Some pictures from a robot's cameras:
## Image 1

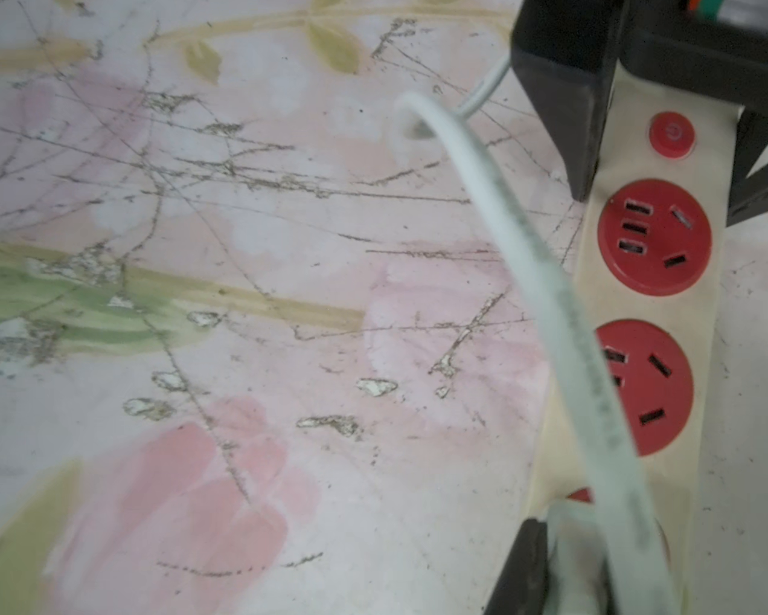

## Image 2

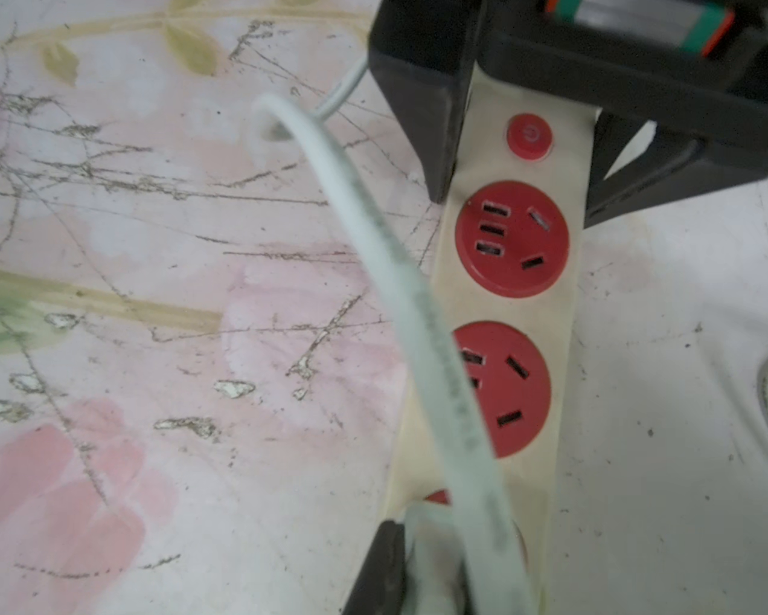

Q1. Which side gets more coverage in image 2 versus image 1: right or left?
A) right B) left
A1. A

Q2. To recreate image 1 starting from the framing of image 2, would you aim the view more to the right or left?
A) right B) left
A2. B

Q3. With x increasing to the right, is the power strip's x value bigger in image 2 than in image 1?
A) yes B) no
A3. B

